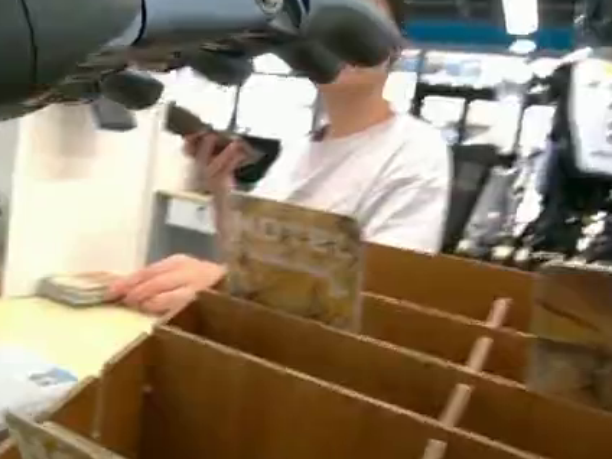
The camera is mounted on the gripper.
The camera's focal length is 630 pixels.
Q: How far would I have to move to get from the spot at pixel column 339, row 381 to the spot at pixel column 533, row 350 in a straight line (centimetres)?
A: About 5.5 cm.
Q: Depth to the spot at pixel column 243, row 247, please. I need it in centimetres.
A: Close to 21.2 cm.
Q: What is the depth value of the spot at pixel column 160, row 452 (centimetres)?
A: Depth: 19.2 cm.
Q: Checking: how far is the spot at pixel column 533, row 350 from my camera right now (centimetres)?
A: Depth: 16.6 cm.
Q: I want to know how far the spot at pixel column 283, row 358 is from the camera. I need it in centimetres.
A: Roughly 19.8 cm.
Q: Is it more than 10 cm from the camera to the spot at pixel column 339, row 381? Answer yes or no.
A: Yes.
